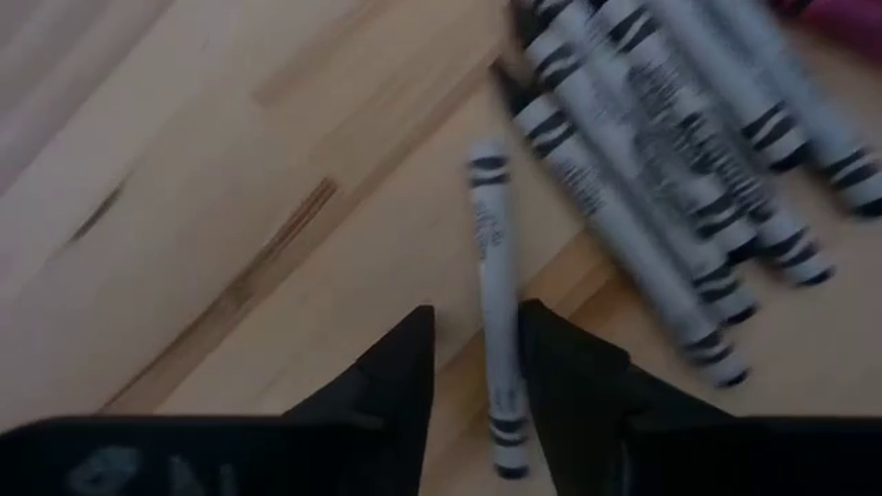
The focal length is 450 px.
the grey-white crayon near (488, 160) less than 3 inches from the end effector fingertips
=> Yes.
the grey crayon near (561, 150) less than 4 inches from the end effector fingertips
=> Yes.
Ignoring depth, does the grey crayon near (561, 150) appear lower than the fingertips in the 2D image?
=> No.
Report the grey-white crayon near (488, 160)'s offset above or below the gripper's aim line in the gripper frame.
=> Up: 1.6 inches.
